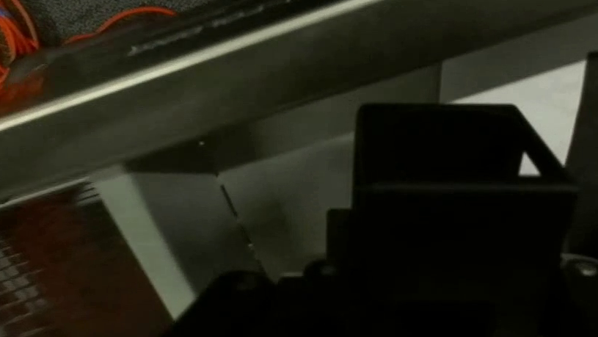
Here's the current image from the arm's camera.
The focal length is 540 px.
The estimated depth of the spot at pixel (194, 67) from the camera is 0.104 m.
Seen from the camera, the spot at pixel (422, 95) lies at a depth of 0.178 m.
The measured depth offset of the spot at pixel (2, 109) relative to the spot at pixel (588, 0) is 0.022 m.
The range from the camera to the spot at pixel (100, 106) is 0.109 m.
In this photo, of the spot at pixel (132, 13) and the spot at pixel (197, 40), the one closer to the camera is the spot at pixel (197, 40).
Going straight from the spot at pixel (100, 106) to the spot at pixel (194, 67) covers 0.021 m.
